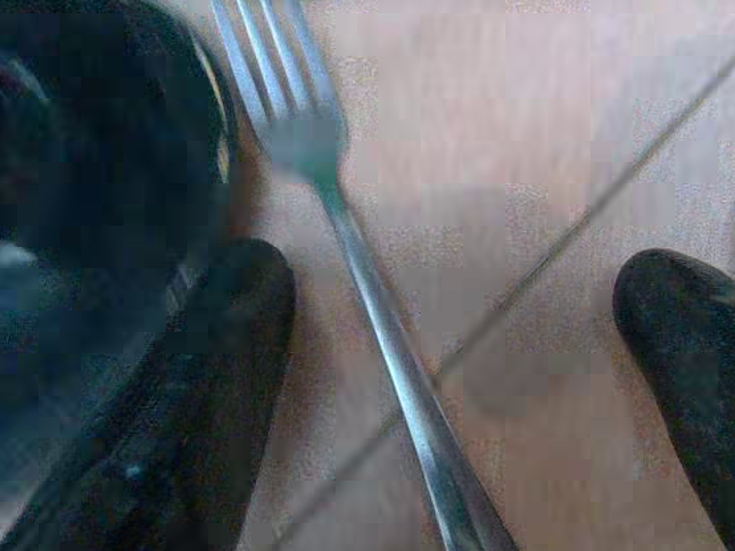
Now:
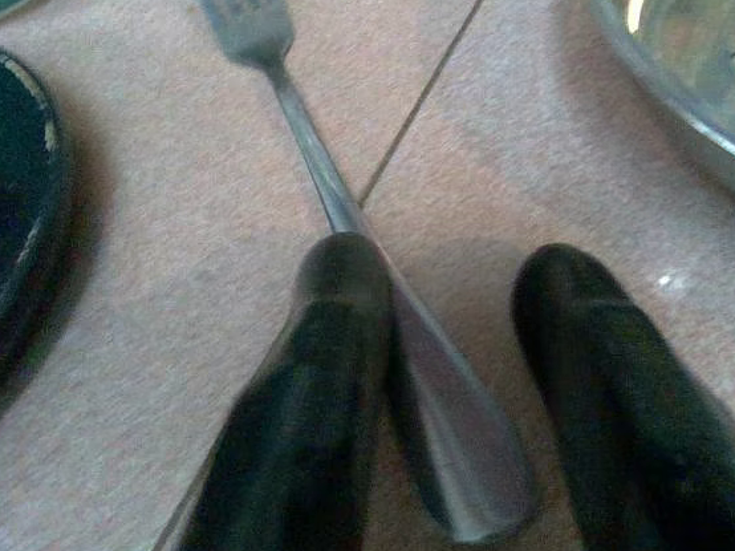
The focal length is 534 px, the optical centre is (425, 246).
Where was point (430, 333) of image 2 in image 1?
[505, 534]
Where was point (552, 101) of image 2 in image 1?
hidden
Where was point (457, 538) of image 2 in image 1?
out of view
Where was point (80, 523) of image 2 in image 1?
out of view
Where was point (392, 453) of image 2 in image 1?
out of view
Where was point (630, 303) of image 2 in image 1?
on the gripper
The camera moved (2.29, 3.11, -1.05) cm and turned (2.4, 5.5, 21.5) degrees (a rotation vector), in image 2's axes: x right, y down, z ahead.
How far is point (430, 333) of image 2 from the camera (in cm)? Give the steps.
Same point in image 1: (505, 534)
Lens distortion: small
Corrected for the turn = (505, 534) rotated by (-2.4, -5.5, -21.5) degrees = (560, 517)
Shift in y = 517 - 333 = 184 px
Pixels from centre = 517 - 246 = 271 px
Depth = (focal length × move down - pixels from centre × move ahead) / shift = (534 × 3.11 - 271 × (-1.05)) / 184 = (1660.74 - (-284.55)) / 184 = 1945.29 / 184 = 10.6 cm
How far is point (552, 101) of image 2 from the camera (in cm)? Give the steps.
Same point in image 1: hidden, so can't triangulate
Estimated depth ≈ 13.3 cm
